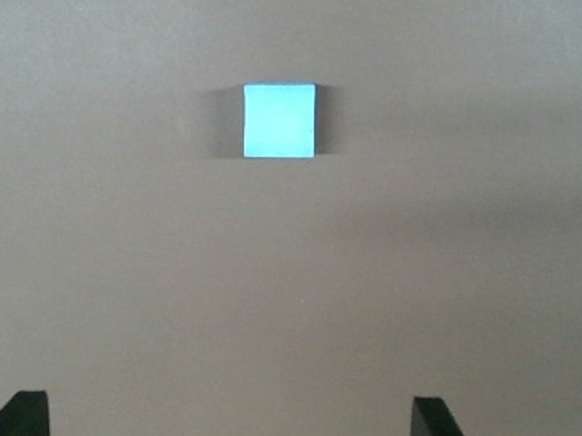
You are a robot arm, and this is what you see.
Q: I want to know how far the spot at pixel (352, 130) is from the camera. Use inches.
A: 22.7 in
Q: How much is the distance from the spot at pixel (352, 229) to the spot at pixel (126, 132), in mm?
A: 236 mm
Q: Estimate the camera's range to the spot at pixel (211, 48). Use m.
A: 0.560 m
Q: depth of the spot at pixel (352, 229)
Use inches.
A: 23.5 in
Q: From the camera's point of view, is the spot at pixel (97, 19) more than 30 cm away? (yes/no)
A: yes
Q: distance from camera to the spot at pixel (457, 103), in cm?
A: 57.2 cm
